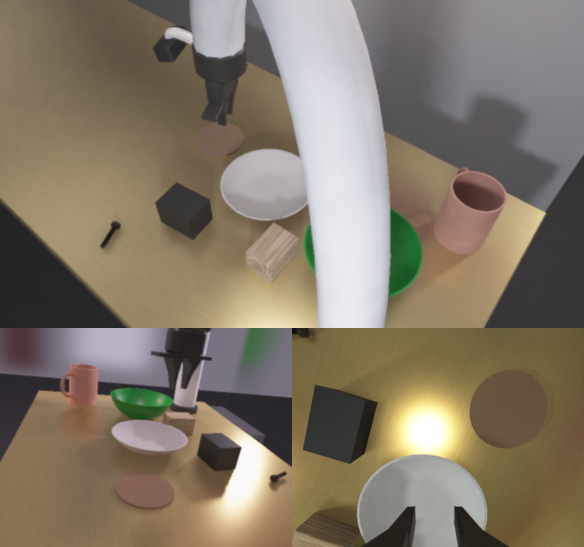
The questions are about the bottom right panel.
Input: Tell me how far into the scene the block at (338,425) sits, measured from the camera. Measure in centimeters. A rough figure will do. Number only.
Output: 20
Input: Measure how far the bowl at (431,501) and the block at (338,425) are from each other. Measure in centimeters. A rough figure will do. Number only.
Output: 15
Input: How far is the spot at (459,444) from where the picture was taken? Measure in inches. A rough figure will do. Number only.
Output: 10
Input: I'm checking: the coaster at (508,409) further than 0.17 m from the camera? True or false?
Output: True.
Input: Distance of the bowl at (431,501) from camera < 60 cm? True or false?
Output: True.
